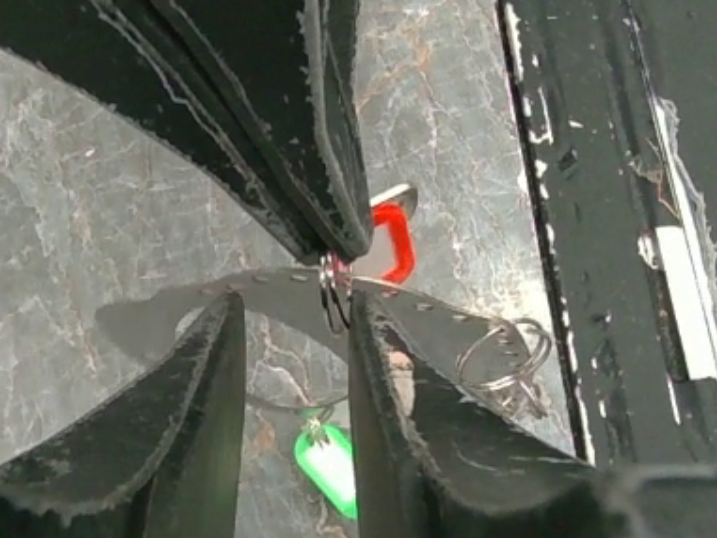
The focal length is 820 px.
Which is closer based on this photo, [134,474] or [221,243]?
[134,474]

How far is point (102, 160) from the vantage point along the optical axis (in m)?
0.425

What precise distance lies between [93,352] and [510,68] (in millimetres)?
255

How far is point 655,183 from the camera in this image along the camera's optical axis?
15.23 inches

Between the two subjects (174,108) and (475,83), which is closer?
(174,108)

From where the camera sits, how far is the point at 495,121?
0.406m

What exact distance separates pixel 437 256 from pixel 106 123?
0.635ft

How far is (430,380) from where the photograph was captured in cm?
10.5

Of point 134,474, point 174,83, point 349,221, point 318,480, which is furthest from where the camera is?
point 318,480

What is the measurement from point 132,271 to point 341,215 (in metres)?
0.293

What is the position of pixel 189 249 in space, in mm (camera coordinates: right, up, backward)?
(-85, 10, -405)

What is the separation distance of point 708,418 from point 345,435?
0.505 ft

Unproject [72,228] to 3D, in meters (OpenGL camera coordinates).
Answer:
(-0.150, 0.021, -0.416)

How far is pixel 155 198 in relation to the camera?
415 millimetres

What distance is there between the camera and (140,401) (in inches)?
3.79

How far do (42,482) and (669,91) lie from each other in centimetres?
38.7

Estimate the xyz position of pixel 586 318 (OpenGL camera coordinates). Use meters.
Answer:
(0.101, -0.022, -0.374)

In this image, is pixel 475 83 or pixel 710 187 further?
pixel 475 83

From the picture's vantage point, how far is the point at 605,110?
0.401 m

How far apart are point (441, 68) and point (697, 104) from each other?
4.88 inches

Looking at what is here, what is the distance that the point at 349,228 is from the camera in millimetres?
138

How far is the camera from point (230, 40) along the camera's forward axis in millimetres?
91

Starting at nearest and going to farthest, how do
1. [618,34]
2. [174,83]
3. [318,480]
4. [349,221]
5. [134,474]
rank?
[134,474]
[174,83]
[349,221]
[318,480]
[618,34]
